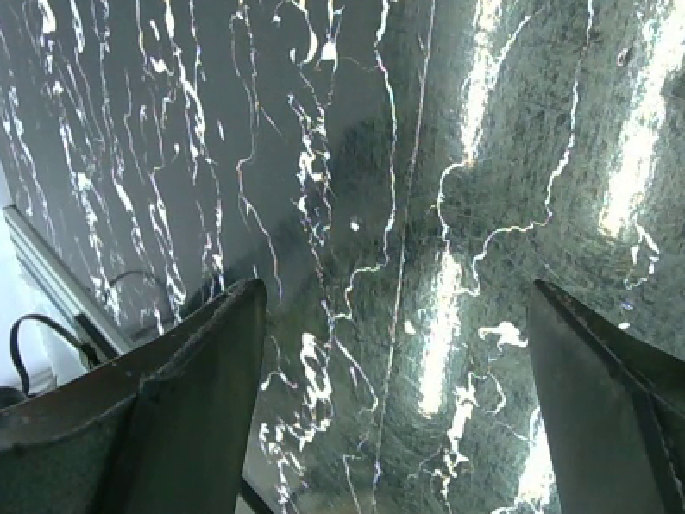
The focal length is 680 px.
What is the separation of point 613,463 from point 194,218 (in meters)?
0.357

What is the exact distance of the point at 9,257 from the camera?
886 millimetres

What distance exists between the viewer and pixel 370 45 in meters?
0.237

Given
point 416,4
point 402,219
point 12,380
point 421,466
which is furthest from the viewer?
point 12,380

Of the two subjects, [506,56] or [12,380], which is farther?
[12,380]

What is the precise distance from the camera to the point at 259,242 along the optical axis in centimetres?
36.5

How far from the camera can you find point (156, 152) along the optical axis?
1.396 feet

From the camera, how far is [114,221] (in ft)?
1.766

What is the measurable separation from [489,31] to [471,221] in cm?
6.7

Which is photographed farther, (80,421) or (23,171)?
(23,171)

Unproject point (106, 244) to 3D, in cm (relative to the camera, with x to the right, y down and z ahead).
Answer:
(-19.7, -1.2, 58.3)

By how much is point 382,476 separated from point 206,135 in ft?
0.666

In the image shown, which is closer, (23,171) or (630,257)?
(630,257)

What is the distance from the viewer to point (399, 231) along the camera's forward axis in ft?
0.879

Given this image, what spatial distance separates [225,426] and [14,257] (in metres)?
0.865

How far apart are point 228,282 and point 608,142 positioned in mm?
279

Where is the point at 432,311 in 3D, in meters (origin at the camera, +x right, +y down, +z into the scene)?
(0.036, 0.022, 0.273)

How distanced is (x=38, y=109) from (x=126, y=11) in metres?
0.243

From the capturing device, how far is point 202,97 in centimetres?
35.0

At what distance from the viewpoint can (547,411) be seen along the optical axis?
0.132 m

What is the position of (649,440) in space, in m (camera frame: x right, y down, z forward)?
(0.036, 0.021, 0.077)

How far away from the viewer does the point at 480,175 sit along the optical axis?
222 millimetres

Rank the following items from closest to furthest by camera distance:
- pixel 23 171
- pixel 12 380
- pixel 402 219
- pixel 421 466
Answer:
pixel 402 219
pixel 421 466
pixel 23 171
pixel 12 380
